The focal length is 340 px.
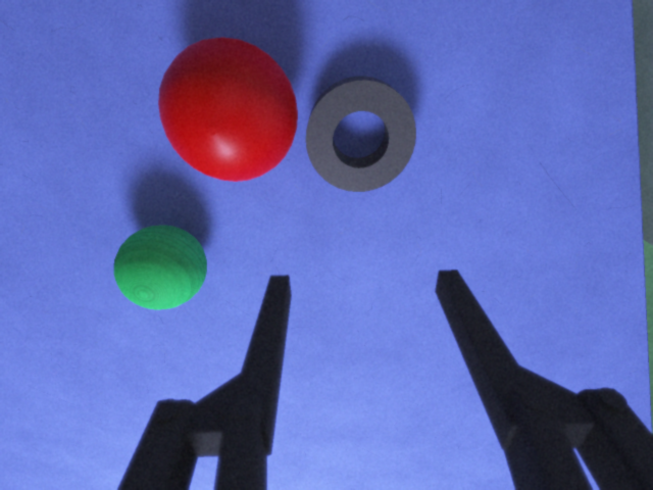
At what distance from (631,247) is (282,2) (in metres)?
0.288

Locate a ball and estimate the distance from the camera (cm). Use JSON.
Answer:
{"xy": [228, 109], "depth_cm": 14.2}

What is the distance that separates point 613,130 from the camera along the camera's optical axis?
0.207 meters

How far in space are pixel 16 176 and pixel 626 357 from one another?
514mm

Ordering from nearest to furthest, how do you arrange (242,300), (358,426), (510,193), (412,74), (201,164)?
1. (201,164)
2. (412,74)
3. (510,193)
4. (242,300)
5. (358,426)

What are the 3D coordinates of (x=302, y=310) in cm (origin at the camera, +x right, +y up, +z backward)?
(-2.0, -5.6, -29.0)

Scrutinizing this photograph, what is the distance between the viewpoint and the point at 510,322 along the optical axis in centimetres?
29.4

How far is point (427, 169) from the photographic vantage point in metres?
0.222

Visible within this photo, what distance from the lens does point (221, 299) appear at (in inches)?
11.19

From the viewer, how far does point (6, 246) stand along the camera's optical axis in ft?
0.848

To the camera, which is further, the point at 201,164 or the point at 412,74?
the point at 412,74

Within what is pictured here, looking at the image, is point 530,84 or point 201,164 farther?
point 530,84

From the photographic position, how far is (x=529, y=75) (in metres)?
0.192

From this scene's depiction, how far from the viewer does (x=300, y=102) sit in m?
0.201

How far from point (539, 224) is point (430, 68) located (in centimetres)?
13.5

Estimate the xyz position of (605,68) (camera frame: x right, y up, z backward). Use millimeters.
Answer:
(155, 98, -190)

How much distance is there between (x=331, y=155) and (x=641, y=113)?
2.822ft

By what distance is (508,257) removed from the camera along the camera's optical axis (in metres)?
0.258
